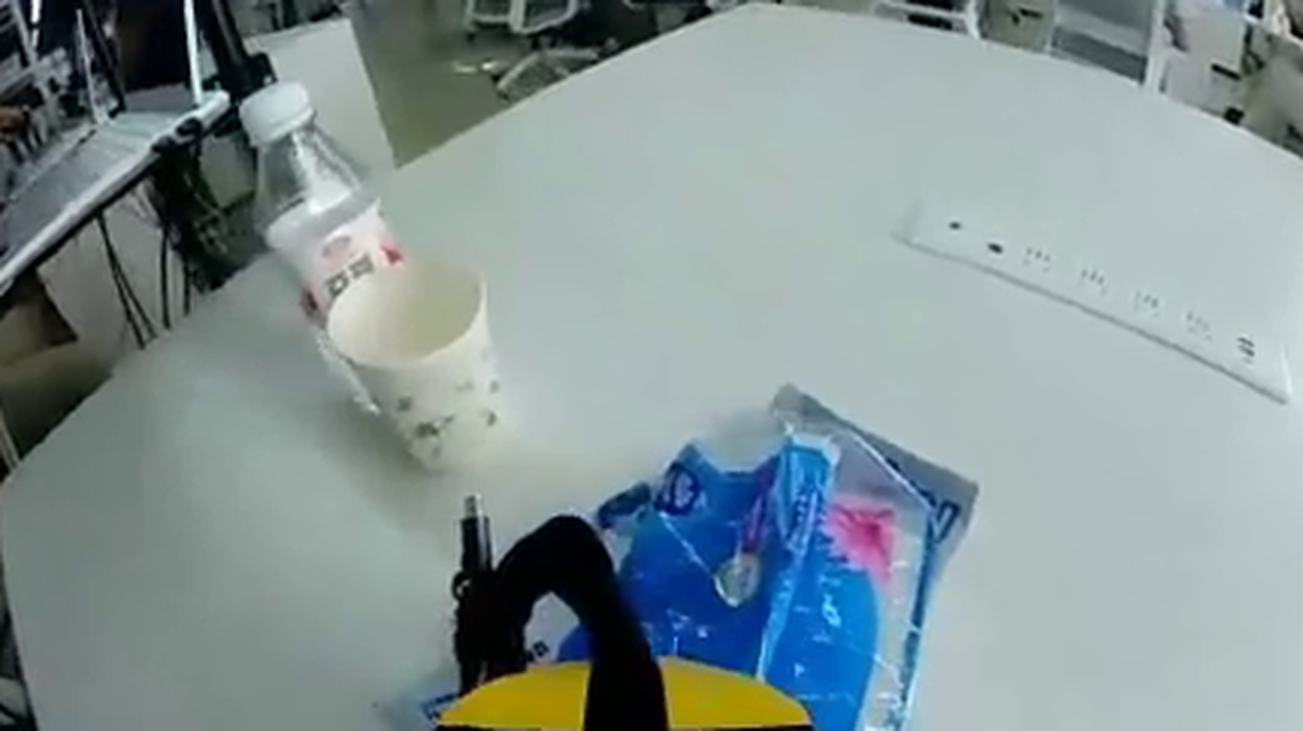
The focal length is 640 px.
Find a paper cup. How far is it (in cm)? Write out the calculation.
Location: (412, 321)
Opposite edges: (377, 273), (496, 434)
Span in the image = √((496 − 377)² + (434 − 273)²) = 200 px
Physical span ≈ 9.2 cm
Distance from the camera = focal length × physical span / span in the image = 640 × 9.2 / 200 = 29.4 cm
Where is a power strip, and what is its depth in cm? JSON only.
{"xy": [971, 243], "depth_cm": 36.2}
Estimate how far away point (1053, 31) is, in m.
1.618
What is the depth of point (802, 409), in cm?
26.2
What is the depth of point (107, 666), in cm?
22.9
